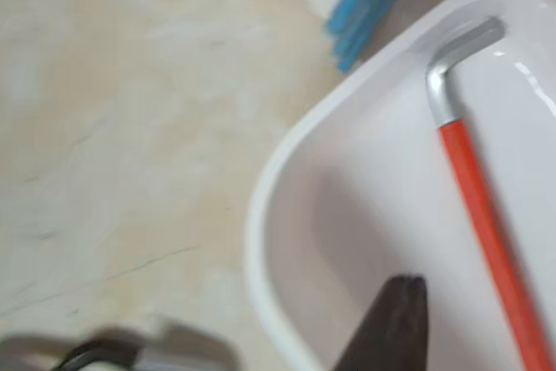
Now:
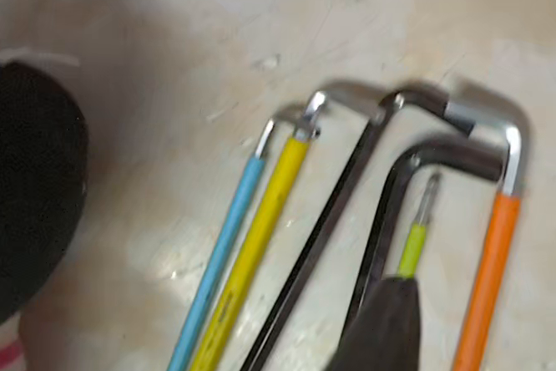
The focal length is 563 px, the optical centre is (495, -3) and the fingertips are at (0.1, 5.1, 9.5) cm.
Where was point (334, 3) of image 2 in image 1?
[17, 242]
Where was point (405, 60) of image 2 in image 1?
[100, 303]
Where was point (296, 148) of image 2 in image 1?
out of view
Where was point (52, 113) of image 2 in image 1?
out of view
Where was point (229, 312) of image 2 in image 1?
out of view
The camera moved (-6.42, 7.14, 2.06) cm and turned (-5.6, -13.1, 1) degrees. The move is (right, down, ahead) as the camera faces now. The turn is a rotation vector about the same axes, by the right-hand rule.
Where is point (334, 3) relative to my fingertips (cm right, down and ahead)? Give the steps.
In image 1: (17, 242)
Lens distortion: small, but non-square pixels can throw off triangulation
Estimated depth: about 26.4 cm
Right of the camera = (x - centre x) * depth / focal length = (334 - 495) * 26.4 / 563 = -7.5 cm
Down from the camera = (y - centre y) * depth / focal length = (3 - (-3)) * 26.4 / 563 = 0.3 cm
From the fingertips = (right, down, depth) - fingertips = (-7.5, 0.3, 26.4) - (0.1, 5.1, 9.5) = (-7.6, -4.8, 16.9) cm
Between the fingers? no
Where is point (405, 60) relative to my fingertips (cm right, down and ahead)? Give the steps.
In image 1: (100, 303)
Lens distortion: small, but non-square pixels can throw off triangulation
Estimated depth: about 26.1 cm
Right of the camera: about -4.2 cm
Down from the camera: about 2.7 cm
From the fingertips = (right, down, depth) - fingertips = (-4.2, 2.7, 26.1) - (0.1, 5.1, 9.5) = (-4.3, -2.4, 16.6) cm
Between the fingers? no
